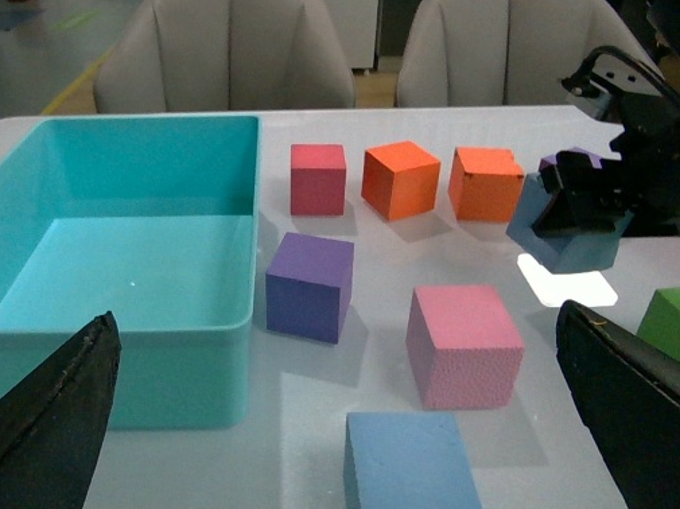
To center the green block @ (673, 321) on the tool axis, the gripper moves 26.6 centimetres right and 18.9 centimetres down.
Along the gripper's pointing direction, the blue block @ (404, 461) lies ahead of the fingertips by 9.2 centimetres.
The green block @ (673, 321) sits 38.0 centimetres from the gripper's fingertips.
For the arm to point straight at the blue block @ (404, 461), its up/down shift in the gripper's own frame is 18.8 centimetres down.
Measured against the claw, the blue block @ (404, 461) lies right.
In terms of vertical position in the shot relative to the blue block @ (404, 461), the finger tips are further up.
